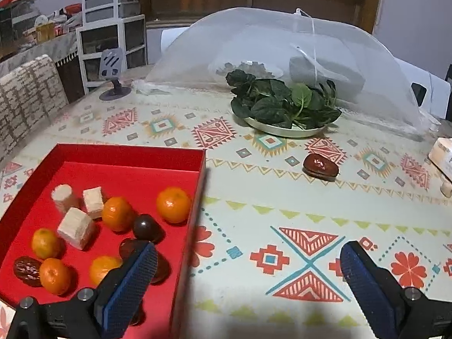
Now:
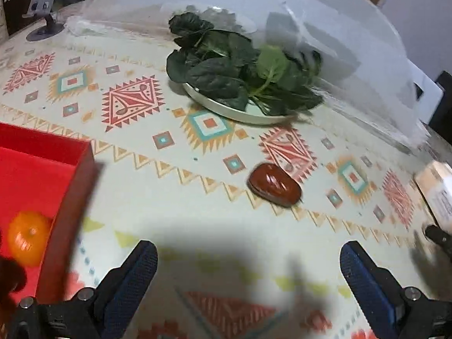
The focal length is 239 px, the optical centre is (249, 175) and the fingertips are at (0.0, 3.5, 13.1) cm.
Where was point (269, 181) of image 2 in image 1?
[317, 163]
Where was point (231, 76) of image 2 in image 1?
[278, 108]
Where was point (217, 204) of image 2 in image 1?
[286, 182]
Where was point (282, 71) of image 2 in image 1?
[309, 98]
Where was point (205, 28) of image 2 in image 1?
[250, 79]
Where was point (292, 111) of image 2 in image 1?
[322, 123]
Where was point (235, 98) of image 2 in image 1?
[283, 122]
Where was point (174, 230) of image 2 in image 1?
[263, 197]
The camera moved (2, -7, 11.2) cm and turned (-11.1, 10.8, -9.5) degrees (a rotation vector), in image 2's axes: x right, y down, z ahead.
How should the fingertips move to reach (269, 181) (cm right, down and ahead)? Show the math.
Match in image 1: (317, 163)
Lens distortion: small
Without the rotation = (317, 163) rotated by (11.1, -10.8, 9.5) degrees = (276, 125)
Parallax in y = 125 − 181 = -56 px
Pixels from centre = 125 − 175 = -50 px
Depth = (focal length × move down − pixels from centre × move ahead) ÷ parallax = (239 × (-7) − (-50) × 11.2) ÷ (-56) = (-1673 − (-560)) ÷ (-56) = -1113 ÷ (-56) = 19.9 cm
Right of the camera = (x − centre x) × depth ÷ focal length = (269 − 249) × 19.9 ÷ 239 = 1.7 cm
Down from the camera = (y − centre y) × depth ÷ focal length = (181 − 175) × 19.9 ÷ 239 = 0.5 cm
From the fingertips = (right, down, depth) − fingertips = (1.7, 0.5, 19.9) − (0.0, 3.5, 13.1) = (1.7, -3.0, 6.8) cm
Is that point where the fingertips would close? no
